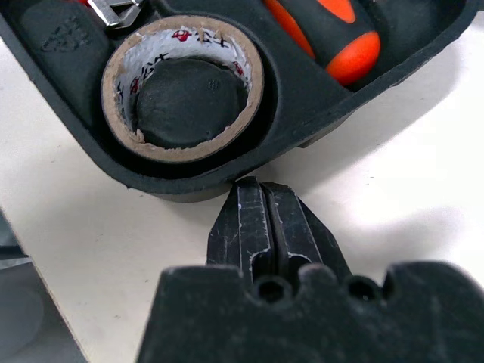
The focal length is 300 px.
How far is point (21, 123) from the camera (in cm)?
12.8
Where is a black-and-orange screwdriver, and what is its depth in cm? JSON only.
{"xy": [335, 32], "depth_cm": 11.0}
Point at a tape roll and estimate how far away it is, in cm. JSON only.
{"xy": [210, 39], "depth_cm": 11.0}
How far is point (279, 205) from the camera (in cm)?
9.2
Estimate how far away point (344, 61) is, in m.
0.111
